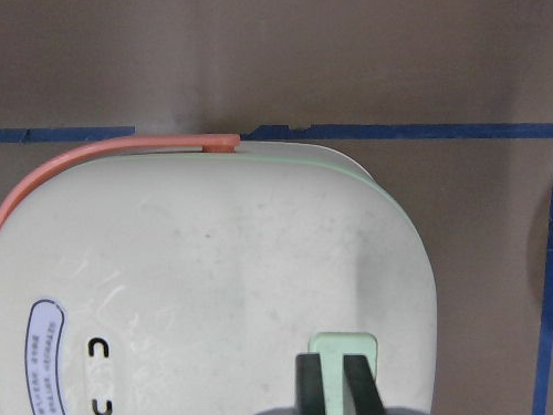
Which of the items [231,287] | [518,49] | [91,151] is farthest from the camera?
[518,49]

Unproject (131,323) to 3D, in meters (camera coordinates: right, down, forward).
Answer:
(-0.055, 0.044, 0.196)

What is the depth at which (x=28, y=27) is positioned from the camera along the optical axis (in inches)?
14.39

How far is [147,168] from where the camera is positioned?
19.7cm

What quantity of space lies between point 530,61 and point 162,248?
0.928 ft

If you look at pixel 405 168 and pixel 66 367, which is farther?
pixel 405 168

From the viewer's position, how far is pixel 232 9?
35.1cm

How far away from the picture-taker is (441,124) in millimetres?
352

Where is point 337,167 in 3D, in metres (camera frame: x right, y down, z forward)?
(0.024, -0.016, 0.201)

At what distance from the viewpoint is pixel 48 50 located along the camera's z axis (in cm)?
36.8

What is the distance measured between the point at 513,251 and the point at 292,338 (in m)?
0.24

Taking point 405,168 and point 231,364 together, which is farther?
point 405,168

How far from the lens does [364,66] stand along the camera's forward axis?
0.35m

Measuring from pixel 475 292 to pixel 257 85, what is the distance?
0.713 feet

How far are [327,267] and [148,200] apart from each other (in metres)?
0.07

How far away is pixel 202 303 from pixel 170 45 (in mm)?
228

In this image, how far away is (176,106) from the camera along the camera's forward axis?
0.37 m

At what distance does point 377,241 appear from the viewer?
0.19 m

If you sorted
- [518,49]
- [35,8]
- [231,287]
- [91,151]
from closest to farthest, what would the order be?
[231,287] → [91,151] → [518,49] → [35,8]

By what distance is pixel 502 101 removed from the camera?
346 mm

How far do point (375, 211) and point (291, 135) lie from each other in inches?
7.19

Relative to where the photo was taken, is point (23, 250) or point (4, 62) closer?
point (23, 250)

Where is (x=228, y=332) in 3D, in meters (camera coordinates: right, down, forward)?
(-0.018, 0.047, 0.193)
